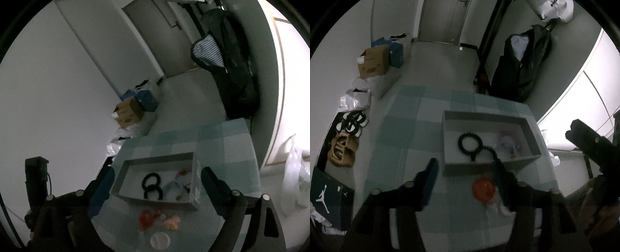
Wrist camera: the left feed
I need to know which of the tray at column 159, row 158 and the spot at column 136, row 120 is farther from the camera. The spot at column 136, row 120
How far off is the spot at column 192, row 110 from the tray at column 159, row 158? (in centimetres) Roughly 100.1 centimetres
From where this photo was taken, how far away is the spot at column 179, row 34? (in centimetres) Roughly 159.7 centimetres
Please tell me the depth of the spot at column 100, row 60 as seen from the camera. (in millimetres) Roughly 1135 millimetres
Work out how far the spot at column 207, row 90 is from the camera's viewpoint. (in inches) Roughly 50.6 inches
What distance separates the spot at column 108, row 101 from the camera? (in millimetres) Roughly 1223 millimetres
